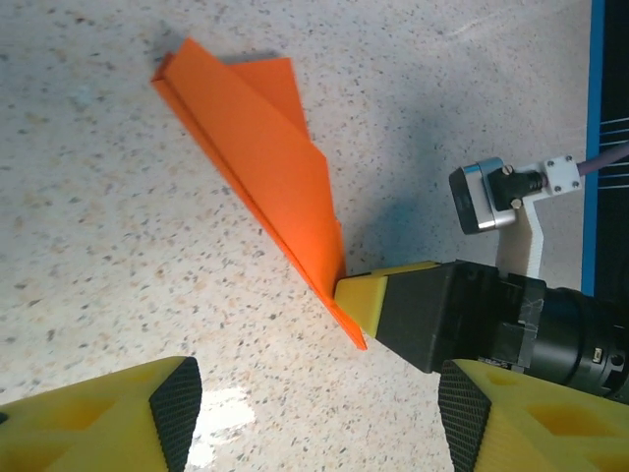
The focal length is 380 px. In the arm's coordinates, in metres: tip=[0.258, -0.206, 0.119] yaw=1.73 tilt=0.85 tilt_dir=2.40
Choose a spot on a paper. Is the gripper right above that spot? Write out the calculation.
Paper: at (265, 157)
Where the gripper would land: (161, 311)
Offset right in the image: about 0.051 m
Offset up in the image: about 0.076 m
Image right, in the arm's axes = (cos(yaw), sin(yaw)) = (cos(1.73), sin(1.73)) = (-0.159, 0.987)
Image up, in the arm's axes = (-sin(yaw), cos(yaw)) = (-0.987, -0.159)
Move = offset right * image right + offset up * image up = 0.051 * (-0.159, 0.987) + 0.076 * (-0.987, -0.159) = (-0.083, 0.038) m
Goal = tip + move = (0.258, -0.206) + (-0.083, 0.038) = (0.175, -0.168) m
Distance to move = sqrt((-0.083)^2 + 0.038^2) = 0.091 m
Lined up (within 0.02 m)? 0.091 >= 0.02, so no
